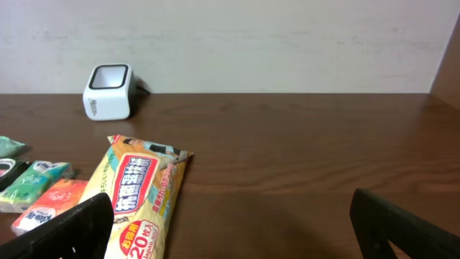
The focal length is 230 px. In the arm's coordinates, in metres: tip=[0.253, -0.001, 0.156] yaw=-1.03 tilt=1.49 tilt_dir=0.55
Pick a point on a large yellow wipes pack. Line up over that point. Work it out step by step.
Large yellow wipes pack: at (138, 175)
Spot straight below the gripper: below the picture
Error right in the picture ≈ -0.108 m
Error up in the picture ≈ 0.145 m
Picture right, in the arm's axes = (cos(yaw), sin(yaw)) = (cos(-1.03), sin(-1.03)) = (0.515, -0.857)
Picture up, in the arm's axes = (-sin(yaw), cos(yaw)) = (0.857, 0.515)
Move = error right × picture right + error up × picture up = -0.108 × (0.515, -0.857) + 0.145 × (0.857, 0.515) = (0.069, 0.167) m
Goal = tip + move = (0.253, -0.001) + (0.069, 0.167) = (0.322, 0.166) m
Distance to move = √(0.069² + 0.167²) = 0.181 m
Lined up already (within 0.02 m)? 0.181 ≥ 0.02, so no
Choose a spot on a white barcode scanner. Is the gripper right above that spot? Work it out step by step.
White barcode scanner: at (109, 93)
Spot straight below the gripper: below the picture
Error right in the picture ≈ -0.241 m
Error up in the picture ≈ 0.368 m
Picture right, in the arm's axes = (cos(yaw), sin(yaw)) = (cos(-1.03), sin(-1.03)) = (0.515, -0.857)
Picture up, in the arm's axes = (-sin(yaw), cos(yaw)) = (0.857, 0.515)
Move = error right × picture right + error up × picture up = -0.241 × (0.515, -0.857) + 0.368 × (0.857, 0.515) = (0.191, 0.396) m
Goal = tip + move = (0.253, -0.001) + (0.191, 0.396) = (0.444, 0.395) m
Distance to move = √(0.191² + 0.396²) = 0.440 m
Lined up (within 0.02 m)? 0.440 ≥ 0.02, so no
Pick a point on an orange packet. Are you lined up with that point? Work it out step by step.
Orange packet: at (60, 198)
Spot straight below the gripper: below the picture
Error right in the picture ≈ -0.202 m
Error up in the picture ≈ 0.130 m
Picture right, in the arm's axes = (cos(yaw), sin(yaw)) = (cos(-1.03), sin(-1.03)) = (0.515, -0.857)
Picture up, in the arm's axes = (-sin(yaw), cos(yaw)) = (0.857, 0.515)
Move = error right × picture right + error up × picture up = -0.202 × (0.515, -0.857) + 0.130 × (0.857, 0.515) = (0.007, 0.240) m
Goal = tip + move = (0.253, -0.001) + (0.007, 0.240) = (0.260, 0.239) m
Distance to move = √(0.007² + 0.240²) = 0.240 m
Lined up (within 0.02 m)? 0.240 ≥ 0.02, so no
